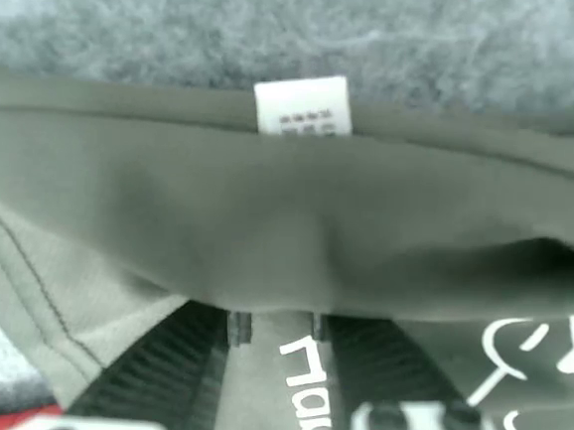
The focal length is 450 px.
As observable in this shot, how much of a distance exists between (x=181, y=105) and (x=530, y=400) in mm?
139

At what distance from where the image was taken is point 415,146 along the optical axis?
0.308ft

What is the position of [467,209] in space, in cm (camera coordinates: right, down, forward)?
(3.9, -0.1, 10.1)

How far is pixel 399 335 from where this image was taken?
0.355 ft

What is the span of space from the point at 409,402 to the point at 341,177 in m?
0.04

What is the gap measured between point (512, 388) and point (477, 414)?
2.92 inches

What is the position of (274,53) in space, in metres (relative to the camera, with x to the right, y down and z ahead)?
(-0.003, -0.033, 0.090)

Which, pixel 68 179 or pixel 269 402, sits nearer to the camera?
pixel 68 179

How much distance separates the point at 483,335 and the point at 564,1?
87 millimetres

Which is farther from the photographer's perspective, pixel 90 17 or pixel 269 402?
pixel 269 402

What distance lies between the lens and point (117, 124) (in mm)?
90

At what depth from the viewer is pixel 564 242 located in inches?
4.31

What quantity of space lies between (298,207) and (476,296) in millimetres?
53

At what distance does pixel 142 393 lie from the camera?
0.287ft

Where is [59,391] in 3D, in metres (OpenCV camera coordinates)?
(-0.063, 0.049, 0.124)

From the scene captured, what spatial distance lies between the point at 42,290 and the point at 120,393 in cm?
4.0

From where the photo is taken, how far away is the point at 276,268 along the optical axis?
0.11 m

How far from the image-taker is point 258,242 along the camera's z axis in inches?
4.13

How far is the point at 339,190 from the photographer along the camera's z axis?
0.10m

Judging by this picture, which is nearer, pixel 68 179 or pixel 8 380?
pixel 68 179

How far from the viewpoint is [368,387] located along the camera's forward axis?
0.09 meters
